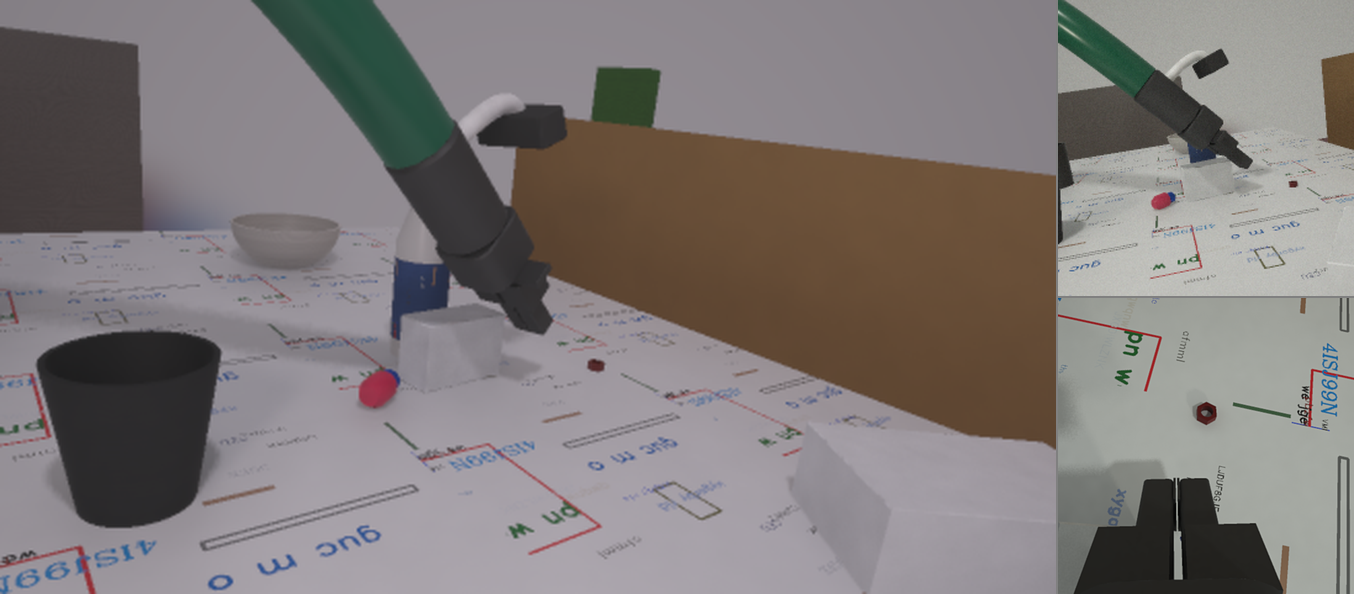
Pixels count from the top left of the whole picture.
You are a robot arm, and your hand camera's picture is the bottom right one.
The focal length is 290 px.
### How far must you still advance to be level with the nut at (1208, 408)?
approx. 3.0 inches

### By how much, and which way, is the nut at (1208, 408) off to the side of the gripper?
0.9 inches right

